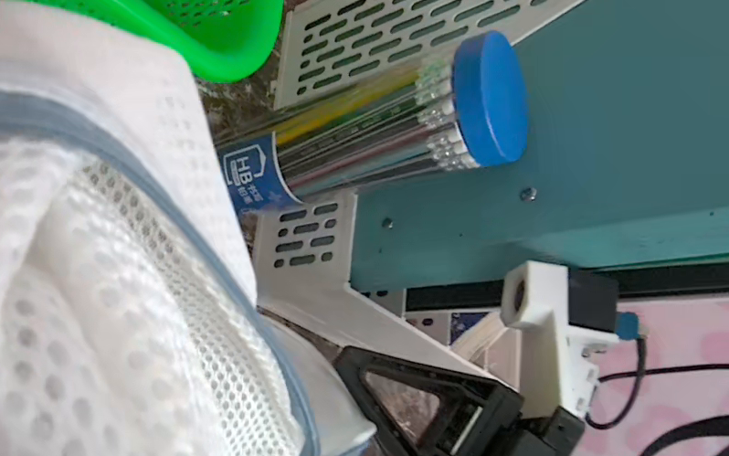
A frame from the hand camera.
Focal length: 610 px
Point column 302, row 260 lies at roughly 18.7 inches from the camera.
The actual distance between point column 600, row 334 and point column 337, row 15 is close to 12.4 inches.
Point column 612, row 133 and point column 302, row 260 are 8.0 inches apart.
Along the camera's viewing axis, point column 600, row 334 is 14.3 inches out.
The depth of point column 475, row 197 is 16.5 inches.
